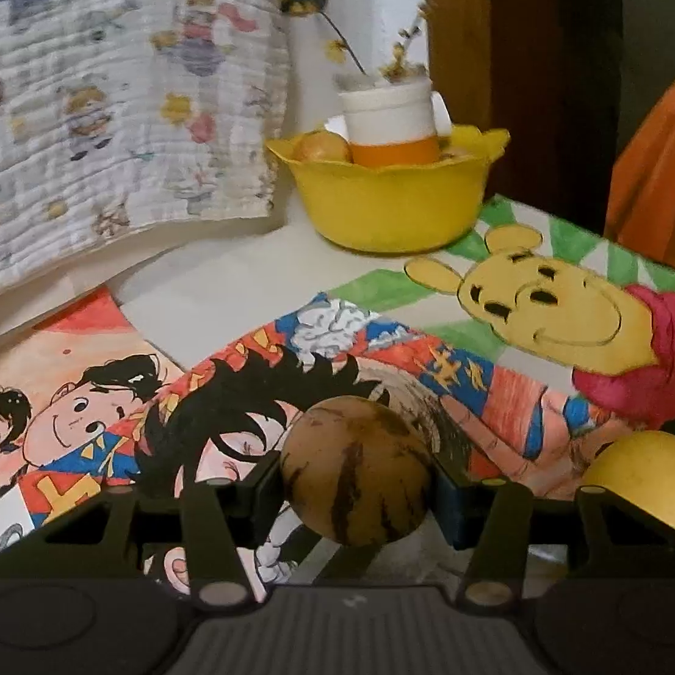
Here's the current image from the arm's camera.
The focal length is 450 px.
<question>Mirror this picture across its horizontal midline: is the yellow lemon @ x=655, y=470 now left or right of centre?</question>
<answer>right</answer>
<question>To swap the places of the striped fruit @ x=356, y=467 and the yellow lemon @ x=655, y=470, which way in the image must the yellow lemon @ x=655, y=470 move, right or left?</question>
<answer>left</answer>
